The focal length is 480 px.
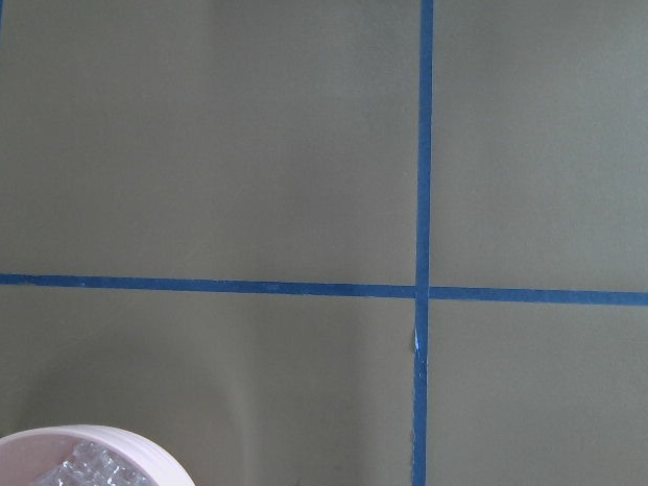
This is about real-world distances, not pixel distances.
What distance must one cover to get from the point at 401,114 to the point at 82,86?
0.943 feet

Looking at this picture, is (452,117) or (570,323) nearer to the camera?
(570,323)

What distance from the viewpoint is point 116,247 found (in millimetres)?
420

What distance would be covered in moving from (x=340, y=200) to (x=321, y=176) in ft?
0.084

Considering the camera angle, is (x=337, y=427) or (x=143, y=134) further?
(x=143, y=134)

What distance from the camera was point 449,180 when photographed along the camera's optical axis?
15.16 inches

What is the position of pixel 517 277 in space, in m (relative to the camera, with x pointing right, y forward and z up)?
(0.149, 0.372, -0.027)

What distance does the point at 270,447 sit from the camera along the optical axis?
0.386 m

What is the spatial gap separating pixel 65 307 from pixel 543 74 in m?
0.445

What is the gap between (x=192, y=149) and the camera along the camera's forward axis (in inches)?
16.44

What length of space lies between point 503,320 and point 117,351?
0.318 m

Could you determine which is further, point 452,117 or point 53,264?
point 53,264

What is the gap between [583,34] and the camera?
380 millimetres

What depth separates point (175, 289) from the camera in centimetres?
40.9

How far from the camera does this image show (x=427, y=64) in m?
0.395

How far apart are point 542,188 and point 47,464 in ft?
1.442

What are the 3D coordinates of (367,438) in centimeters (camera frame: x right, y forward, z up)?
(3.4, 37.7, -15.3)

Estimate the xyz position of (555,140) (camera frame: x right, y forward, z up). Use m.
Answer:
(0.182, 0.376, 0.081)

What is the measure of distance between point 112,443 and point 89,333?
14.0 cm

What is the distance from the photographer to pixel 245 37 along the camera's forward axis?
1.377ft

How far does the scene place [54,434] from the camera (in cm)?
31.3
